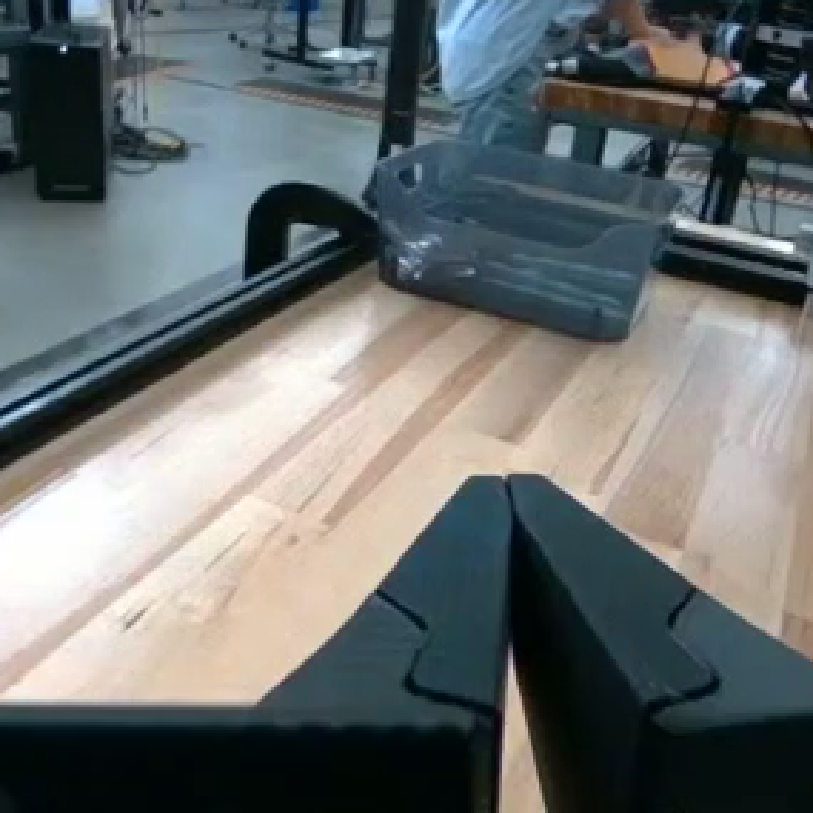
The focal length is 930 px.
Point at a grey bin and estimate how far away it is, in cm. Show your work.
Position in the image: (557, 275)
Endpoints: (376, 207), (652, 264)
Size in the image = √((652 - 376)² + (264 - 207)²) = 282 px
Real size ≈ 18.9 cm
Depth = focal length × real size / size in the image = 930 × 18.9 / 282 = 62.3 cm
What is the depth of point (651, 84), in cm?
172.6
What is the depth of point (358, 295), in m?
0.63
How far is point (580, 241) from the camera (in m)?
0.74
